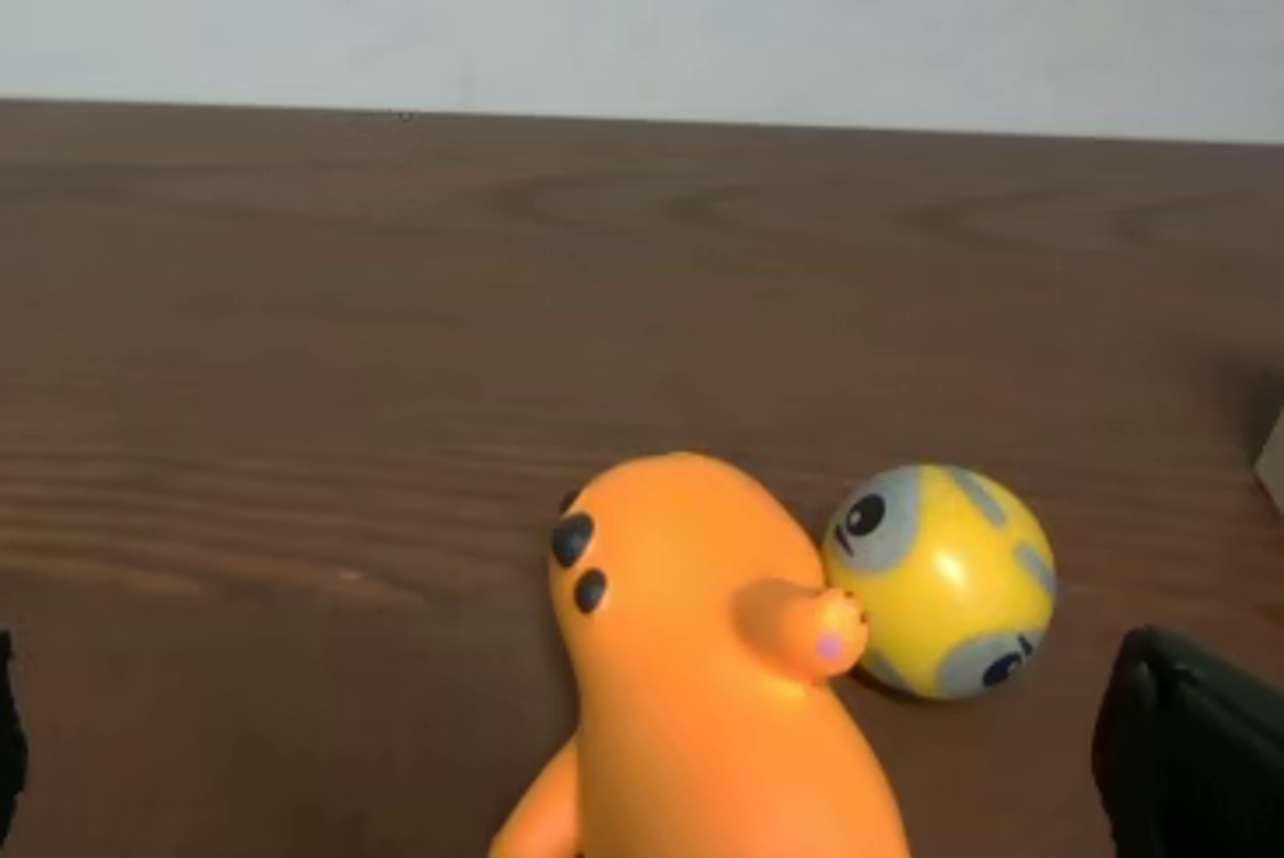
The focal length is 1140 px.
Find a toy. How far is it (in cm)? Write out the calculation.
Pixel: (935, 541)
Opposite edges: (901, 468), (988, 686)
Size in the image = sqrt((988 - 901)^2 + (686 - 468)^2) = 235 px
Physical size ≈ 5.7 cm
Distance = focal length * physical size / size in the image = 1140 * 5.7 / 235 = 27.7 cm
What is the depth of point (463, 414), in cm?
39.2
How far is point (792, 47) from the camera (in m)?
0.591
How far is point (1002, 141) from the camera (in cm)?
60.2
